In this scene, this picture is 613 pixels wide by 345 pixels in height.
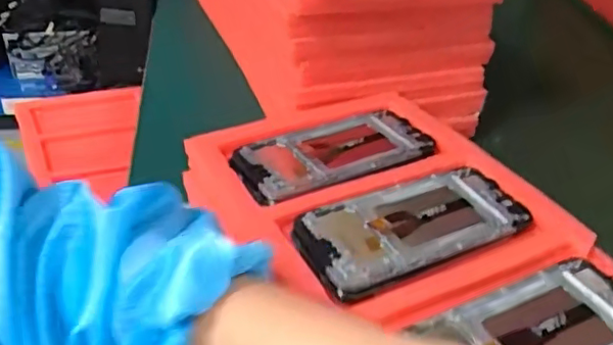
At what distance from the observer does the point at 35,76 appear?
2.027 metres

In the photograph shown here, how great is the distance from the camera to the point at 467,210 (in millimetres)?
433

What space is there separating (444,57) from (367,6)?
4.29 inches

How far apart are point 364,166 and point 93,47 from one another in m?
1.669

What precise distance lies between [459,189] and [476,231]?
0.047 m

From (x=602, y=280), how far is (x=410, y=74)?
0.286 metres

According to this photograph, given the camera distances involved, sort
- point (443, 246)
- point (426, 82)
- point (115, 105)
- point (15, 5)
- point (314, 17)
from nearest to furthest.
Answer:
point (443, 246), point (314, 17), point (426, 82), point (115, 105), point (15, 5)

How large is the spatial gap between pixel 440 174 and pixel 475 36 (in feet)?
0.649

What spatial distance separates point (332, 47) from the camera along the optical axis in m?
0.561

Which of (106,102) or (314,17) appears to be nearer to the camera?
(314,17)

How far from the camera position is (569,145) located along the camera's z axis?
0.829 metres

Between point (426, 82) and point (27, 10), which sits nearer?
point (426, 82)

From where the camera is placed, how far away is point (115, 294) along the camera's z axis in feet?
0.828

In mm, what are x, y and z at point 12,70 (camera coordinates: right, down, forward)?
(-977, -338, 2021)

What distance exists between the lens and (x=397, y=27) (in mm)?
559

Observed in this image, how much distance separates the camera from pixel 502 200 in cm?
44.3

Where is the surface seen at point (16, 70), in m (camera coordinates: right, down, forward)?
(-0.964, -0.338, 2.021)

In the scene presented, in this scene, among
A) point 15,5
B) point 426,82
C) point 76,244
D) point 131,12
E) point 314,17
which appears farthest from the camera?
point 15,5

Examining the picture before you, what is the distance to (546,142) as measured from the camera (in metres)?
0.847

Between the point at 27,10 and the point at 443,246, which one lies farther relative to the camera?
the point at 27,10

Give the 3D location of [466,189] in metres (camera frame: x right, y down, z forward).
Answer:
(0.119, 0.013, 0.451)

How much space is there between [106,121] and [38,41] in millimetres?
1128

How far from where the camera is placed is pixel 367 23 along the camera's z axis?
1.799 feet
